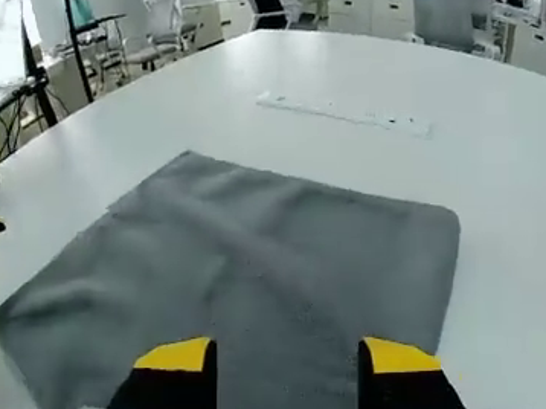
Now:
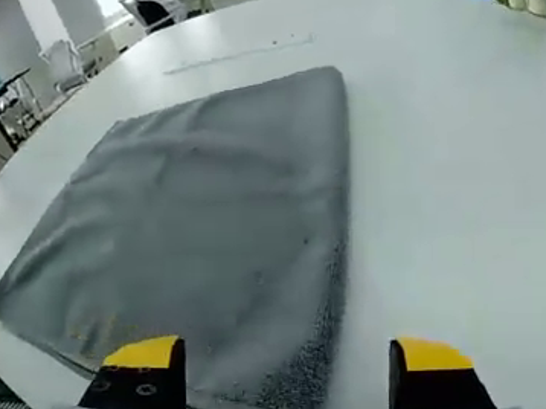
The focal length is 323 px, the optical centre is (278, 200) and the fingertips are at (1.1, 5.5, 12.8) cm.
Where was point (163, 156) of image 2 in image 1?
[225, 256]
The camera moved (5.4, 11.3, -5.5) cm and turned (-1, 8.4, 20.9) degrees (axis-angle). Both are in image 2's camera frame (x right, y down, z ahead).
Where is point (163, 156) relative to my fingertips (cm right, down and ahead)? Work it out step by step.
In image 1: (225, 256)
Lens distortion: small
With the camera's turn undone = (225, 256) rotated by (1, -8.4, -20.9) degrees = (200, 276)
Shift in y = 276 − 156 = 120 px
Pixels from centre = 276 − 200 = 76 px
Depth = (focal length × move down − pixels from centre × move ahead) / shift = (323 × 11.3 − 76 × (-5.5)) / 120 = (3649.9 − (-418)) / 120 = 4067.9 / 120 = 33.9 cm
Right of the camera ≈ -12.7 cm
Down from the camera ≈ -4.9 cm
Offset = (right, down, depth) − fingertips = (-12.7, -4.9, 33.9) − (1.1, 5.5, 12.8) = (-13.8, -10.4, 21.1) cm
Would the fingertips close on that exact spot? no
